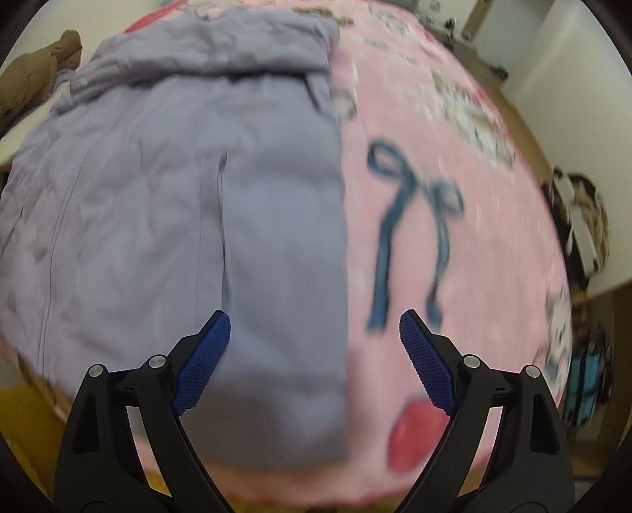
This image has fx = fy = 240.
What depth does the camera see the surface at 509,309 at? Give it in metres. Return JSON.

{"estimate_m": 0.202}

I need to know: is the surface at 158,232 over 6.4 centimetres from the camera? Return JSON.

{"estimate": true}

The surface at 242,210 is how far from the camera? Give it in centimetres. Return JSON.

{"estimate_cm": 15.9}

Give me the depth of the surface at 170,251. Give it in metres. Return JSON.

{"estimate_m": 0.155}

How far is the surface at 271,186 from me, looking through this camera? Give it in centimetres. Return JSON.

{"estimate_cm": 17.3}

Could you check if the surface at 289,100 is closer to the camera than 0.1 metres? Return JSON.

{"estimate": false}

